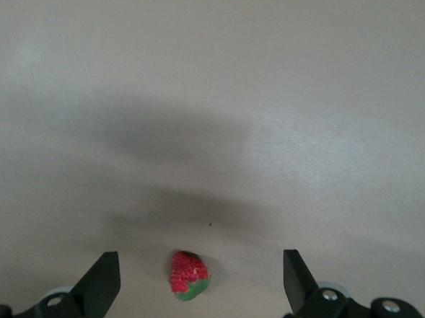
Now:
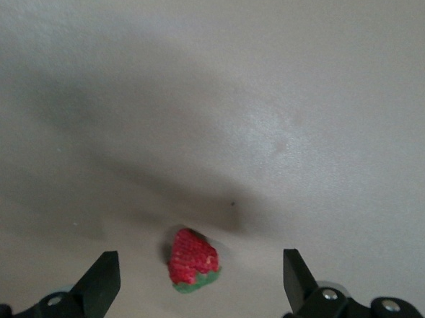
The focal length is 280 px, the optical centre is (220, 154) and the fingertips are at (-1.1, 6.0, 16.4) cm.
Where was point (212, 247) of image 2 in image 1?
[200, 262]
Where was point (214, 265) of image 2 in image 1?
[201, 274]
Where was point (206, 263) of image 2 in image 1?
[193, 274]
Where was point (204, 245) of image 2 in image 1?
[192, 260]
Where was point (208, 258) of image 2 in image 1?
[194, 269]
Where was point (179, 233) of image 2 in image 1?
[174, 255]
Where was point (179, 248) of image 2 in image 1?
[174, 266]
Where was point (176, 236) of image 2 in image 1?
[172, 258]
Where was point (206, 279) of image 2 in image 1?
[195, 286]
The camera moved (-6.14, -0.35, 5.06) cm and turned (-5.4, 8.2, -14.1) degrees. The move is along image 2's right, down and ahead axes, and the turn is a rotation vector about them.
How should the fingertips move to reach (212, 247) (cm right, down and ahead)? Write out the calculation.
Same point in image 1: (200, 262)
Lens distortion: small
Without the rotation = (200, 262) rotated by (5.4, -8.2, 14.1) degrees = (138, 222)
Disparity in x = 138 - 212 = -74 px
Pixels from centre = 138 - 220 = -82 px
Depth = (focal length * move right - pixels from centre * move ahead) / disparity = (280 * (-6.14) - (-82) * 5.06) / (-74) = (-1719.2 - (-414.92)) / (-74) = -1304.28 / (-74) = 17.6 cm
Right of the camera = (x - centre x) * depth / focal length = (212 - 220) * 17.6 / 280 = -0.5 cm
Down from the camera = (y - centre y) * depth / focal length = (247 - 154) * 17.6 / 280 = 5.8 cm
From the fingertips = (right, down, depth) - fingertips = (-0.5, 5.8, 17.6) - (-1.1, 6.0, 16.4) = (0.6, -0.2, 1.2) cm
If I closed now, would that point be between the fingertips? maybe
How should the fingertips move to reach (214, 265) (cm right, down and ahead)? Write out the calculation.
Same point in image 1: (201, 274)
Lens distortion: small
Without the rotation = (201, 274) rotated by (5.4, -8.2, 14.1) degrees = (136, 234)
Disparity in x = 136 - 214 = -78 px
Pixels from centre = 136 - 220 = -84 px
Depth = (focal length * move right - pixels from centre * move ahead) / disparity = (280 * (-6.14) - (-84) * 5.06) / (-78) = (-1719.2 - (-425.04)) / (-78) = -1294.16 / (-78) = 16.6 cm
Right of the camera = (x - centre x) * depth / focal length = (214 - 220) * 16.6 / 280 = -0.4 cm
Down from the camera = (y - centre y) * depth / focal length = (265 - 154) * 16.6 / 280 = 6.6 cm
From the fingertips = (right, down, depth) - fingertips = (-0.4, 6.6, 16.6) - (-1.1, 6.0, 16.4) = (0.7, 0.6, 0.2) cm
If I closed now, would that point be between the fingertips? yes
